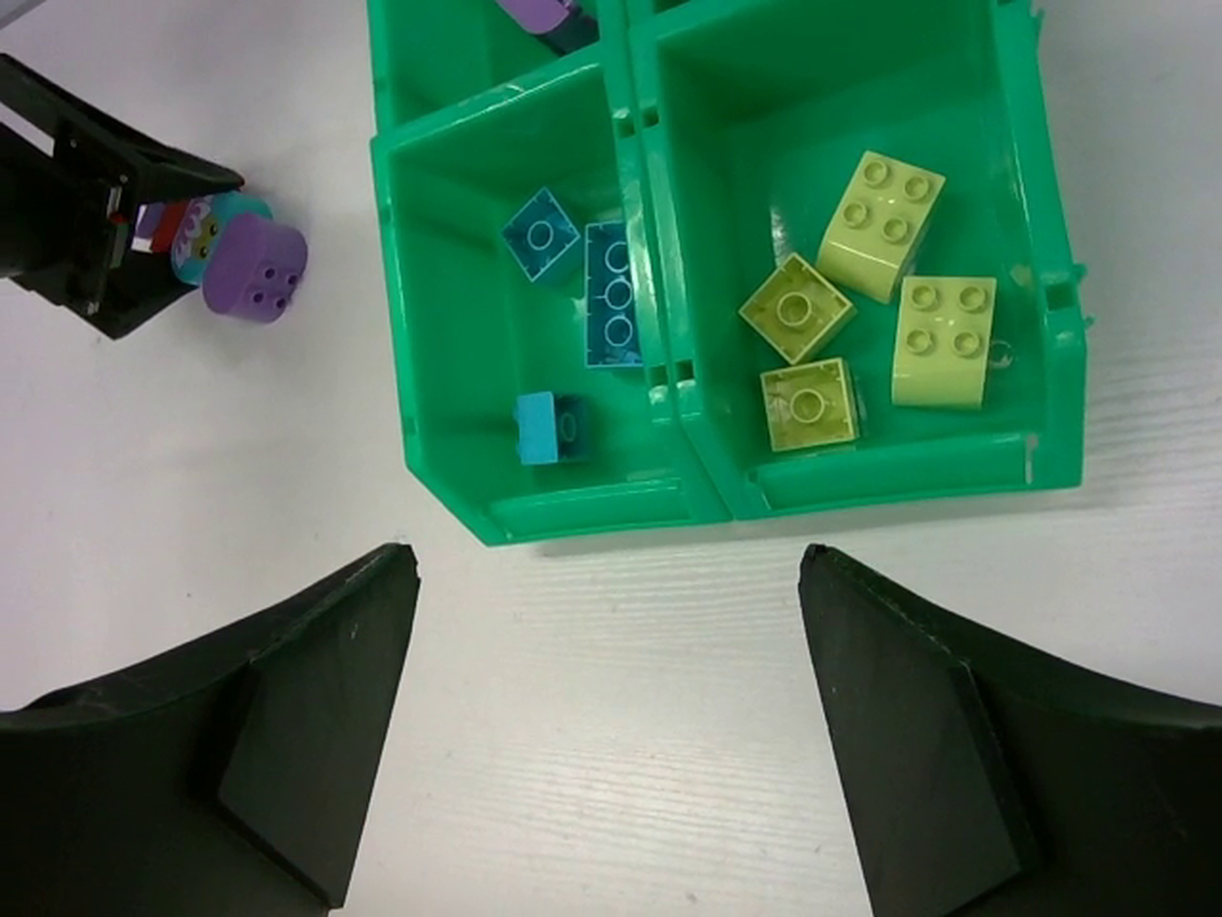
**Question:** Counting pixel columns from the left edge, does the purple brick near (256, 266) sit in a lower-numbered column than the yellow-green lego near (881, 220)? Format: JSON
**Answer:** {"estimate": "yes"}

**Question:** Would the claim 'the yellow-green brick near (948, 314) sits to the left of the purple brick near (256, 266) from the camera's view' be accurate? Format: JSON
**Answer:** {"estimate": "no"}

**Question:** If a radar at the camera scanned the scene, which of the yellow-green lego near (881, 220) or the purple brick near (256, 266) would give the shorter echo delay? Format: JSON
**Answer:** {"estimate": "the yellow-green lego"}

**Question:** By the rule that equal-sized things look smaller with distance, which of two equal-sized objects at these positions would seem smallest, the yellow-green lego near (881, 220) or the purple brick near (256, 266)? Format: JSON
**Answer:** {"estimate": "the purple brick"}

